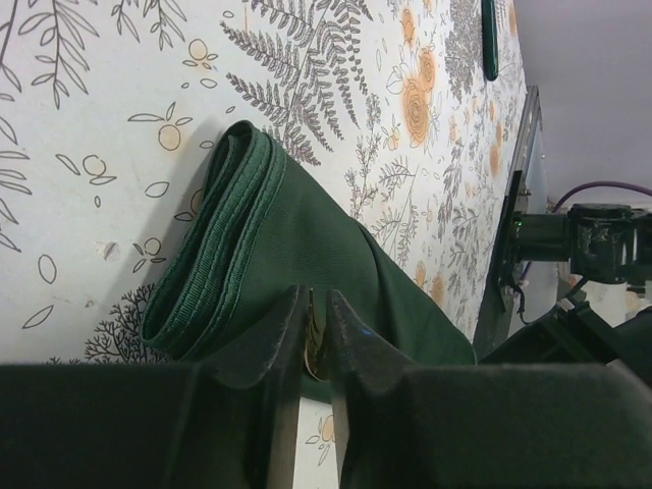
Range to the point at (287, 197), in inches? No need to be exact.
approx. 6 in
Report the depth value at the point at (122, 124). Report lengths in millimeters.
approx. 116 mm
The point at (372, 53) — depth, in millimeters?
approx. 230 mm
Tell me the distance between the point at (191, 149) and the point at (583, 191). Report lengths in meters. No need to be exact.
approx. 0.84 m
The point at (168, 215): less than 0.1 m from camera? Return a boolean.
false
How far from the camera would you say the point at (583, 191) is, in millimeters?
approx. 765 mm
